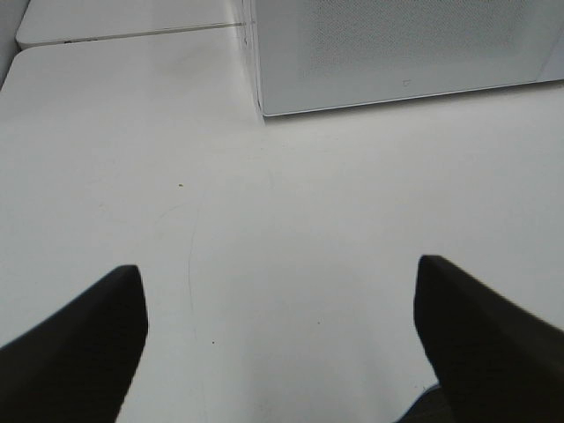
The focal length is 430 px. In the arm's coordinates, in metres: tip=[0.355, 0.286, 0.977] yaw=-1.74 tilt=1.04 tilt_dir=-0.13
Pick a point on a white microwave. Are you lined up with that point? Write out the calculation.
White microwave: at (322, 55)
Going straight down, the gripper lands: below the picture
Error right in the picture ≈ 0.040 m
Error up in the picture ≈ 0.365 m
Picture right, in the arm's axes = (cos(yaw), sin(yaw)) = (cos(-1.74), sin(-1.74)) = (-0.168, -0.986)
Picture up, in the arm's axes = (-sin(yaw), cos(yaw)) = (0.986, -0.168)
Move = error right × picture right + error up × picture up = 0.040 × (-0.168, -0.986) + 0.365 × (0.986, -0.168) = (0.353, -0.101) m
New position = tip + move = (0.355, 0.286) + (0.353, -0.101) = (0.708, 0.185) m
Distance to move = √(0.353² + (-0.101)²) = 0.367 m
Lined up (within 0.02 m)? 0.367 ≥ 0.02, so no
